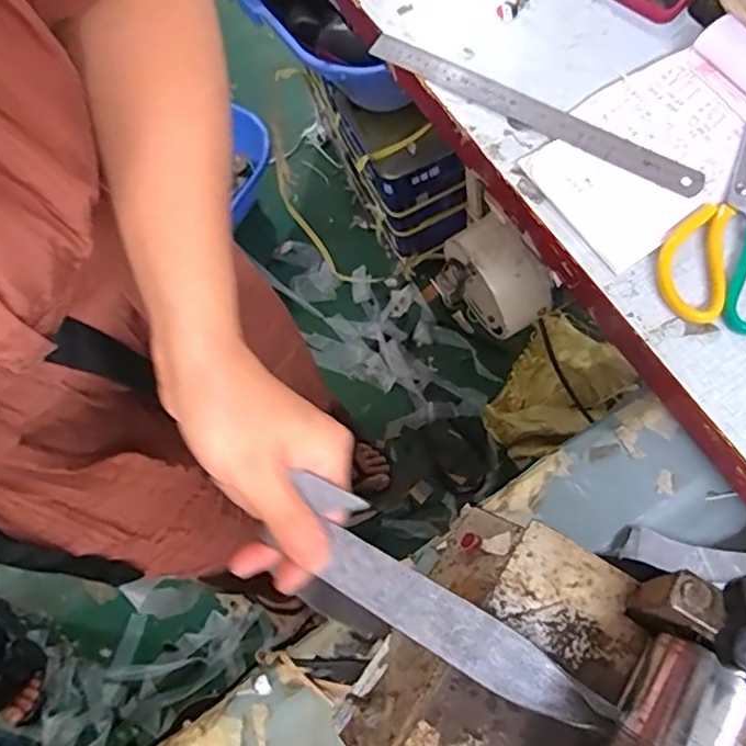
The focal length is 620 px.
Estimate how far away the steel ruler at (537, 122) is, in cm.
54.1
